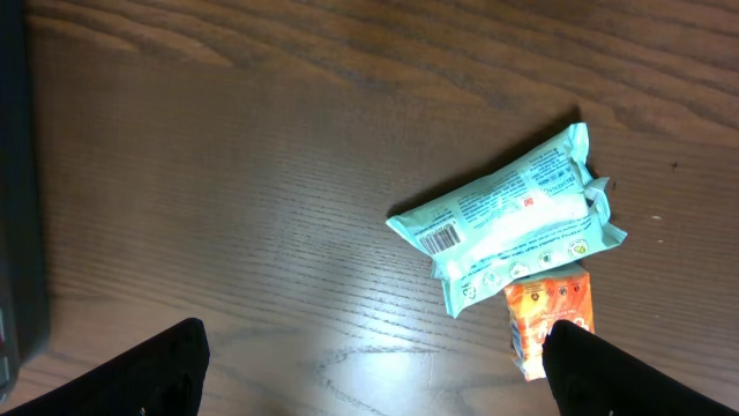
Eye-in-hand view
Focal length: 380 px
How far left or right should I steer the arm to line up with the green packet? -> Just about 9.1 cm right.
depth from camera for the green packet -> 22.9 cm or so.
